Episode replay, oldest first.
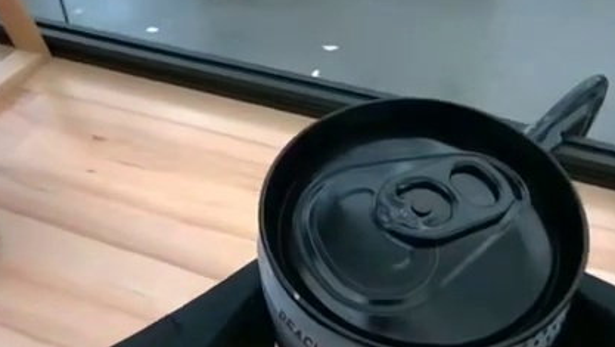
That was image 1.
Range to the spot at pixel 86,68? 38.5 centimeters.
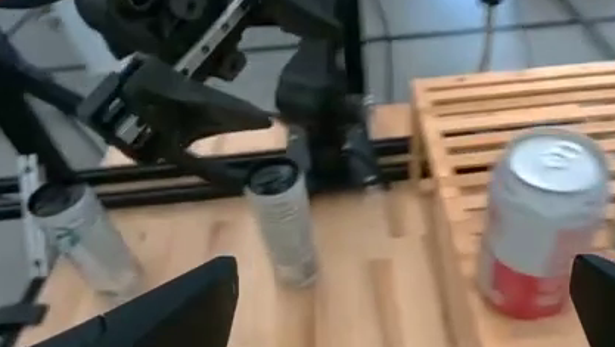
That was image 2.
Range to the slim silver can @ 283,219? 47.0 centimeters.
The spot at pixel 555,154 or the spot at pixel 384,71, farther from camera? The spot at pixel 384,71.
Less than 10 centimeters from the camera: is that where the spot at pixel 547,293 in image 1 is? Yes.
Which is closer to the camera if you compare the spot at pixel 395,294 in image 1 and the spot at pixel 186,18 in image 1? The spot at pixel 395,294 in image 1.
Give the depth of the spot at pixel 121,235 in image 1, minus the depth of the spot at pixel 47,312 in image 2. -31.0 centimeters.
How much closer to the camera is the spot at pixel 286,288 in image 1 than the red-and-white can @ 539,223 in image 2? 16.5 centimeters.
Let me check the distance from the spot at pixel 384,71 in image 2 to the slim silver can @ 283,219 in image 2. 202.2 centimeters.
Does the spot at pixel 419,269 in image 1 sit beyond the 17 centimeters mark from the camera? No.
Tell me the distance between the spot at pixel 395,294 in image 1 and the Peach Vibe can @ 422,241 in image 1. 1.0 centimeters.
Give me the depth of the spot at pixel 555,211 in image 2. 23.0 centimeters.
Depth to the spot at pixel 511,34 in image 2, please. 246.8 centimeters.
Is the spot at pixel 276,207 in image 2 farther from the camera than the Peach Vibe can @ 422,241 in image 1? Yes.
